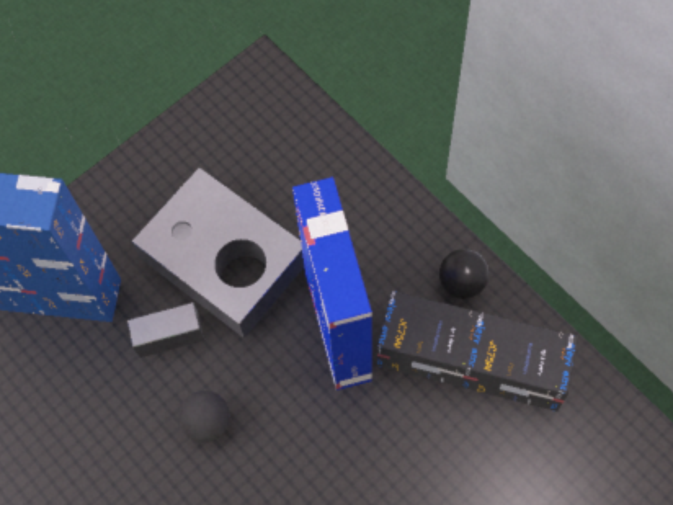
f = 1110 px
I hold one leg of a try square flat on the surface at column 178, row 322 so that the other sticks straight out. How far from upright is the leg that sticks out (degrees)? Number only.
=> 1
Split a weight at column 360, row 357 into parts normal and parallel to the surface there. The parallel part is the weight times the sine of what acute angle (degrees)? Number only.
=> 90
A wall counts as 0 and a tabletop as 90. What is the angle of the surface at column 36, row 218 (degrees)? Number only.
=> 90
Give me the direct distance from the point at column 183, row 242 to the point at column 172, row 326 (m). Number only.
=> 0.073
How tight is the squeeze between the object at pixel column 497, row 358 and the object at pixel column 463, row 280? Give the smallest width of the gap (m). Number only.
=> 0.021
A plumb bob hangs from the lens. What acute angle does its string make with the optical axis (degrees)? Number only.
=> 22
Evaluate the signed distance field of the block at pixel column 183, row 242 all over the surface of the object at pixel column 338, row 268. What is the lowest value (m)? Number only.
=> 0.005
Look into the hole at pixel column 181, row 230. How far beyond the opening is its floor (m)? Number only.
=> 0.006
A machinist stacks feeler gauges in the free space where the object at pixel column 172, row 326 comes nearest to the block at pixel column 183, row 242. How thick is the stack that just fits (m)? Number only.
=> 0.008
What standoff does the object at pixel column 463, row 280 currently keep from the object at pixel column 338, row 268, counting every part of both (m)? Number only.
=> 0.079
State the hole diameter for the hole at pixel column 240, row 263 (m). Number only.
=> 0.045
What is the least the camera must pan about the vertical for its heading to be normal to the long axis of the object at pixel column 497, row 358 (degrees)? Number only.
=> 15
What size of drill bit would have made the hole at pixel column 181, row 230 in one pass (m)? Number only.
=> 0.018
